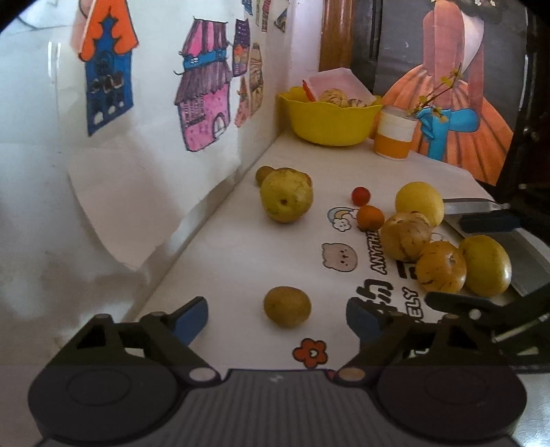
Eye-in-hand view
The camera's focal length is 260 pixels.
Input: Please determine how far apart the point at (x=234, y=226) and the point at (x=68, y=287) are. Answer in cm. Tell me briefly.
Output: Straight line: 16.8 cm.
Input: Figure out whether the point at (x=68, y=287) or the point at (x=339, y=277) is nearer the camera. Tell me briefly.
Output: The point at (x=68, y=287), I think.
Input: How far do you reckon the point at (x=412, y=62) is from the point at (x=339, y=277)? Answer in cm. Tell me briefly.
Output: Close to 81.3 cm.
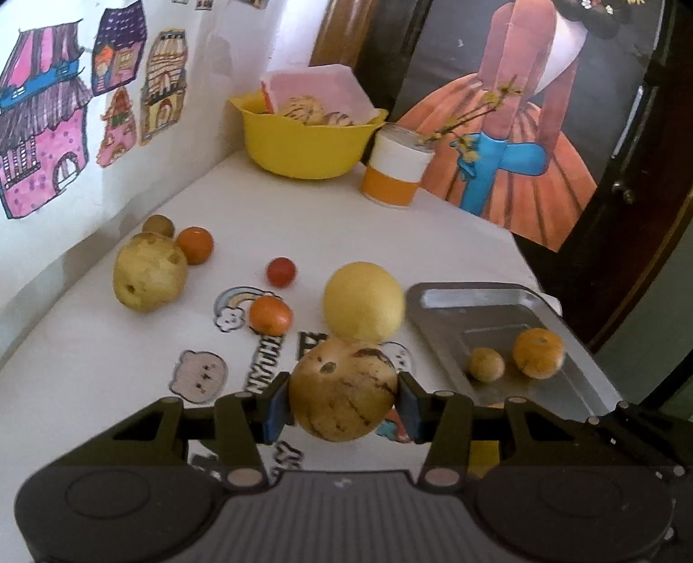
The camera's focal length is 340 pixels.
Input: Please determine how far apart the point at (x=493, y=329) and the point at (x=340, y=232) are. Answer in cm. Tell me briefly.
Output: Straight line: 19.2 cm.
Input: Figure out whether the point at (x=340, y=232) or the point at (x=493, y=329) is nearer the camera. Tell me briefly.
Output: The point at (x=493, y=329), I think.
Input: How far do you reckon the point at (x=522, y=53) is from the point at (x=436, y=17)? Answer in cm. Tell me briefly.
Output: Close to 21.6 cm.
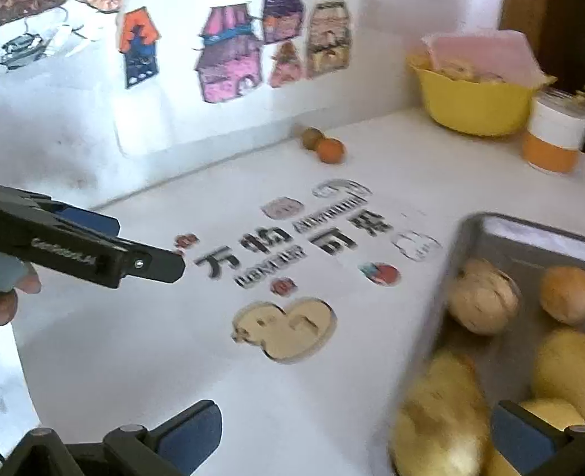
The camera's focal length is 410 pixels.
Input: Please determine how far apart the point at (x=503, y=437) and the point at (x=318, y=204) are. Answer in cm. Tell me briefly.
Output: Straight line: 33.3 cm.
Input: Figure out whether the point at (x=308, y=475) or the point at (x=53, y=350) is nearer the camera. Tell me briefly.
Output: The point at (x=308, y=475), I think.
Input: How far do you reckon the point at (x=37, y=91) is from the point at (x=53, y=350)? Answer in cm. Tell me briefly.
Output: Close to 23.7 cm.
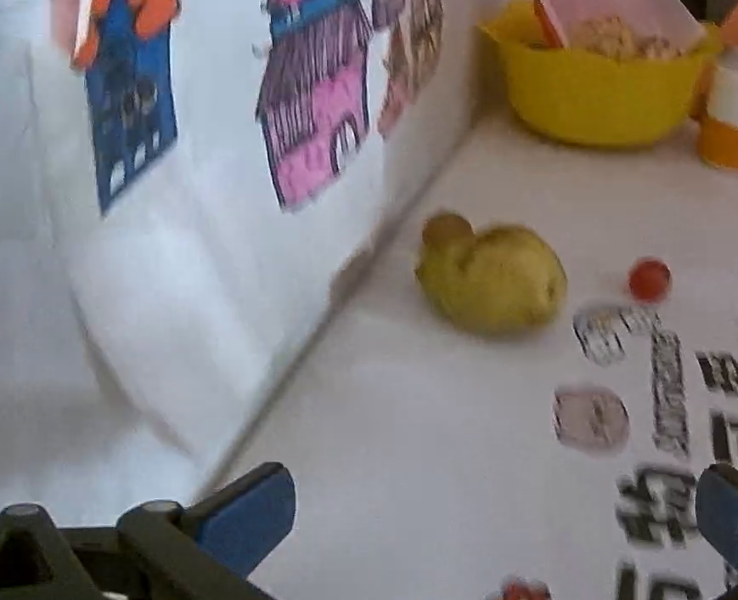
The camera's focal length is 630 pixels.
Input: Please determine how far apart the point at (x=165, y=45) and the point at (x=327, y=249) are. Answer in cm. Tell me briefly.
Output: Straight line: 12.9 cm.
Input: Figure out whether the point at (x=165, y=45) or the point at (x=327, y=249) is nearer the camera. Tell me briefly.
Output: The point at (x=165, y=45), I think.
Input: How far do you reckon the point at (x=474, y=251) is from the point at (x=664, y=597)? Answer in cm. Tell me briefly.
Output: Close to 16.8 cm.
